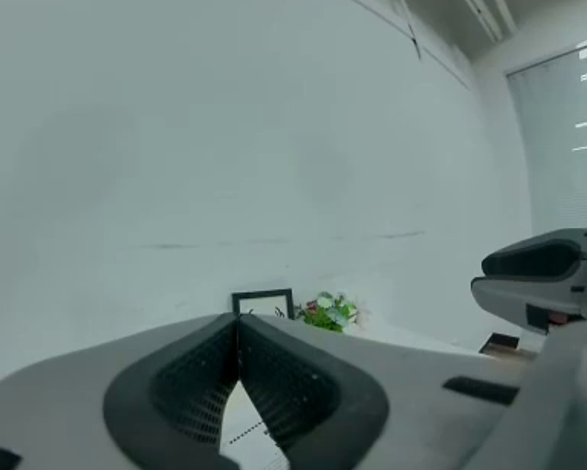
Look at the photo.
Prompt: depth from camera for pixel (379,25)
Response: ~893 millimeters

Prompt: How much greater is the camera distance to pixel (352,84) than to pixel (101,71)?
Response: ~417 millimeters

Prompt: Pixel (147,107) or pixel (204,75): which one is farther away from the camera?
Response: Pixel (204,75)

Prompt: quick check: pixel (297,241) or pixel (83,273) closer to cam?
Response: Pixel (83,273)

